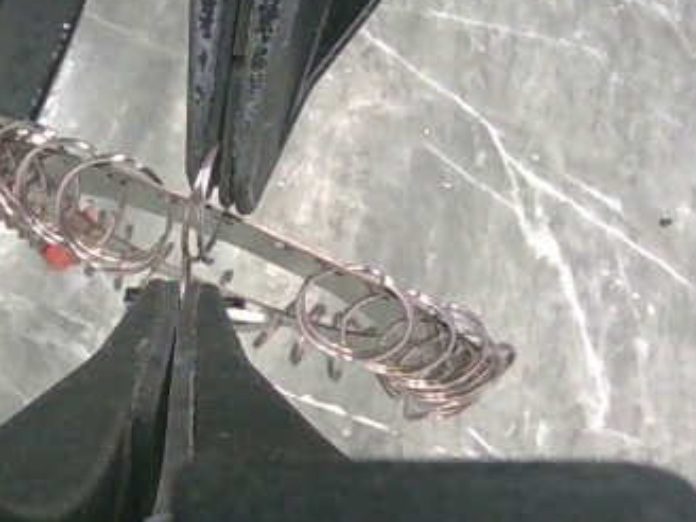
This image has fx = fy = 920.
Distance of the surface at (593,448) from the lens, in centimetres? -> I'd estimate 47.6 cm.
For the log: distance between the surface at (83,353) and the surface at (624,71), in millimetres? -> Estimated: 319 mm.
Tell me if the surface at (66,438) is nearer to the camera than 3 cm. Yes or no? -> no
